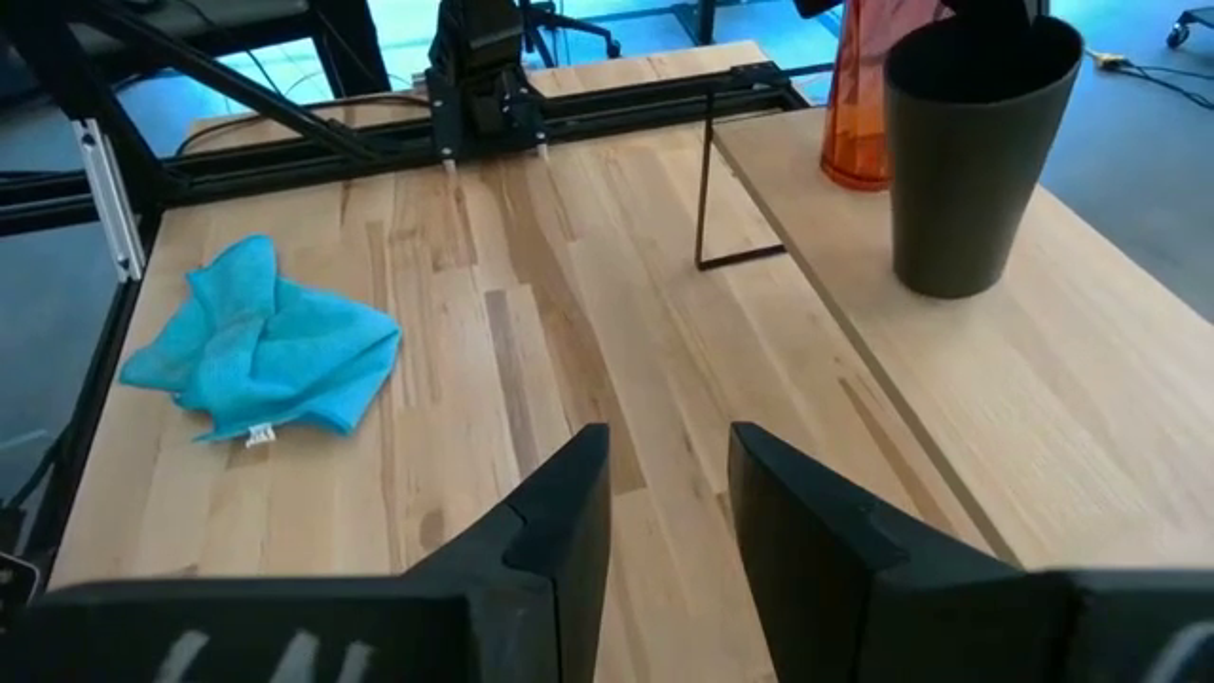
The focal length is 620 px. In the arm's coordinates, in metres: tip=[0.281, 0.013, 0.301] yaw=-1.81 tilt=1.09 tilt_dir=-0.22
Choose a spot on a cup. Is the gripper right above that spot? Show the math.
Cup: pixel (979, 82)
Where the gripper would land: below the picture
Error right in the picture ≈ 0.162 m
Error up in the picture ≈ 0.237 m
Picture right, in the arm's axes = (cos(yaw), sin(yaw)) = (cos(-1.81), sin(-1.81)) = (-0.237, -0.972)
Picture up, in the arm's axes = (-sin(yaw), cos(yaw)) = (0.972, -0.237)
Move = error right × picture right + error up × picture up = 0.162 × (-0.237, -0.972) + 0.237 × (0.972, -0.237) = (0.192, -0.214) m
New position = tip + move = (0.281, 0.013) + (0.192, -0.214) = (0.473, -0.201) m
Length of the move = √(0.192² + (-0.214)²) = 0.288 m
Lined up (within 0.02 m)? 0.288 ≥ 0.02, so no
